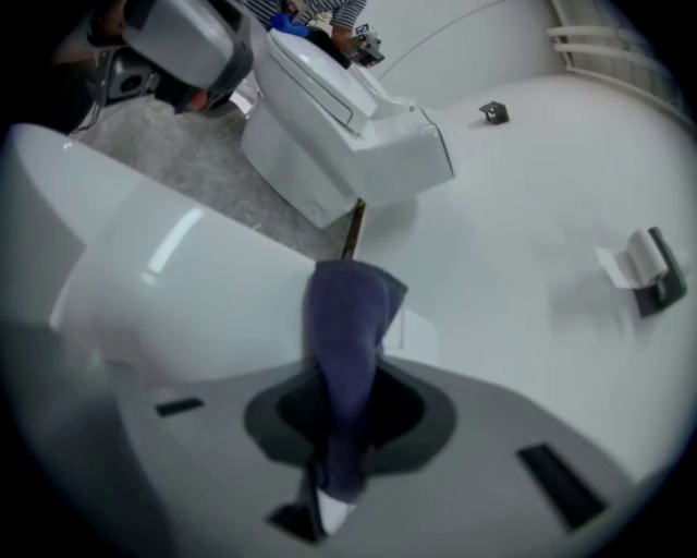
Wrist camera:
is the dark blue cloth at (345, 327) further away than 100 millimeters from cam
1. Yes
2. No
2
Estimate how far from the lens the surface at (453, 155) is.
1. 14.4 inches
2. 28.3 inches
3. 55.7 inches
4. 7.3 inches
1
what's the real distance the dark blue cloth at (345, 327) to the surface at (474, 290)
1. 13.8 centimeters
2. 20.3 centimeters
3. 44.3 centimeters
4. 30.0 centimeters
3
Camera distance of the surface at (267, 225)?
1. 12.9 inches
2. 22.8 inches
2
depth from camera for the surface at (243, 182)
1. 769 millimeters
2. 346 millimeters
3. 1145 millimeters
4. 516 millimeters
4
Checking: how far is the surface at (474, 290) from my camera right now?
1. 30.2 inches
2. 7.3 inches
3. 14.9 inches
3
